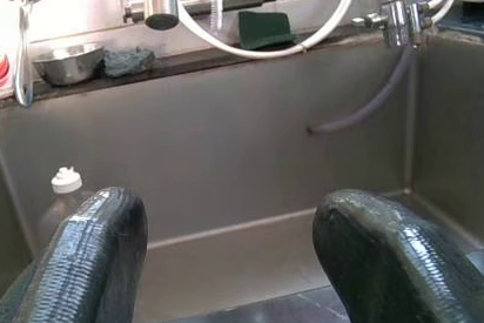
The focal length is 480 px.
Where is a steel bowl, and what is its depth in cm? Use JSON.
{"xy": [67, 65], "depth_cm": 51.8}
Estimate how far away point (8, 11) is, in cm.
50.3
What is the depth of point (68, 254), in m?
0.068
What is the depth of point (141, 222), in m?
0.095
